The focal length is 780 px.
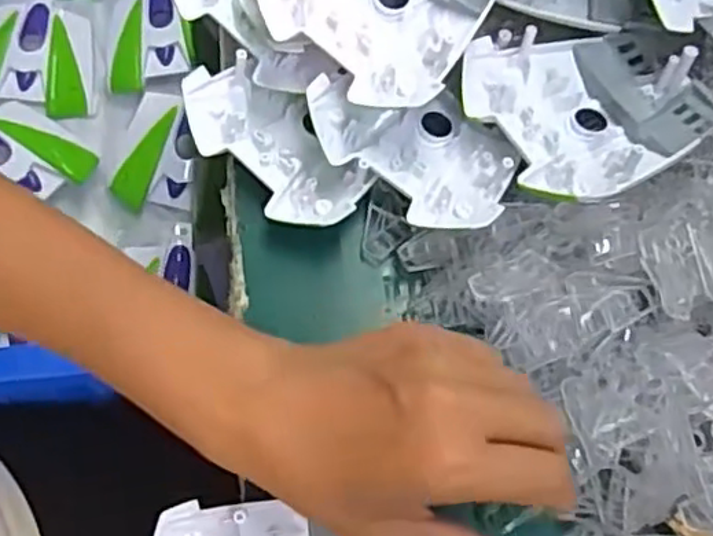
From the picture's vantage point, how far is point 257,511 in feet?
1.098

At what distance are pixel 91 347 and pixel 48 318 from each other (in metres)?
0.022

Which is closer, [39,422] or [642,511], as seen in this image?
[642,511]

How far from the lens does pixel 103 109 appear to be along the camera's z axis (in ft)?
1.987

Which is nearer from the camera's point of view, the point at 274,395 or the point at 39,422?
the point at 274,395

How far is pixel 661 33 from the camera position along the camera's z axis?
38.5cm

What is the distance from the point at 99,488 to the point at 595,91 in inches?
17.14

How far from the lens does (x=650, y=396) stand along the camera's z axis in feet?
1.058

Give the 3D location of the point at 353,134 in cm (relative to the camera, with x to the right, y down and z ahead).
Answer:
(-0.1, -6.3, 36.6)

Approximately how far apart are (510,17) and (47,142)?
352 mm

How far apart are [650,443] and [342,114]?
0.647ft

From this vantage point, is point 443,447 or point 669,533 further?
point 669,533

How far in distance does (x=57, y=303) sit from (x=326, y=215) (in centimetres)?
12.6

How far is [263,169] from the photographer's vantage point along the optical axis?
37.6cm

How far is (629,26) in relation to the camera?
38.8cm

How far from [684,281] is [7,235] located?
11.05 inches

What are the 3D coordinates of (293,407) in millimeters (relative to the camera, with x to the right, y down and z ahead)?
(-23, 50, 283)

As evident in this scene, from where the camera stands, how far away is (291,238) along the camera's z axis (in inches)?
15.43

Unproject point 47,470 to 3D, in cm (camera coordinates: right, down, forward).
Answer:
(-22.0, 14.4, 55.8)

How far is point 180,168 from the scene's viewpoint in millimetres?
571

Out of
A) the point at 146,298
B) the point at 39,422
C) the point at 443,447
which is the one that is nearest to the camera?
the point at 443,447

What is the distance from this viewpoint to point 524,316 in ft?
1.106

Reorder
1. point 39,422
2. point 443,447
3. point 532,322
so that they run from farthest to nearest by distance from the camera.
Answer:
point 39,422
point 532,322
point 443,447
